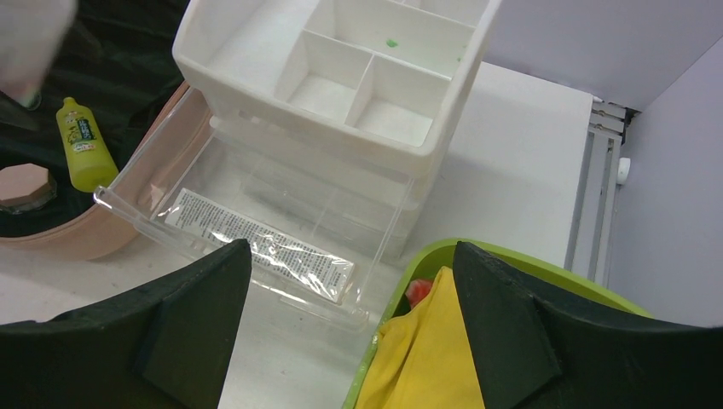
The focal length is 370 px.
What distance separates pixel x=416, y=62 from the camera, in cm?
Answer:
Around 32.2 cm.
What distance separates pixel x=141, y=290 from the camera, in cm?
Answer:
Around 9.5 cm.
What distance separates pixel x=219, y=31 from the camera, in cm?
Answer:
Around 32.8 cm.
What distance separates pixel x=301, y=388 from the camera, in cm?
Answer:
Around 39.8 cm.
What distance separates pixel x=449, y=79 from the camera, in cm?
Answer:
Around 26.7 cm.
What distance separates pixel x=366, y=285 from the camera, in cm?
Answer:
Around 44.6 cm.
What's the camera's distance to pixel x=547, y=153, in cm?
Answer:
Around 53.2 cm.
